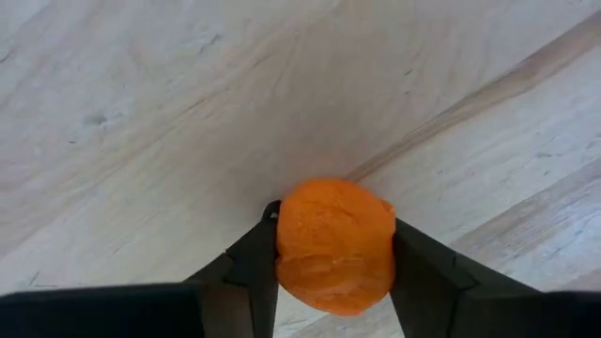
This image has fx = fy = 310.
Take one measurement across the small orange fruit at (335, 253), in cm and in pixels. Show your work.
Real size ≈ 4.1 cm
Edge pixels: (334, 313), (337, 179)
Size in the image = √((337 − 334)² + (313 − 179)²) = 134 px
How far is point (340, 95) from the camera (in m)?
0.10
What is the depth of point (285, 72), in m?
0.10
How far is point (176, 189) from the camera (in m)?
0.11
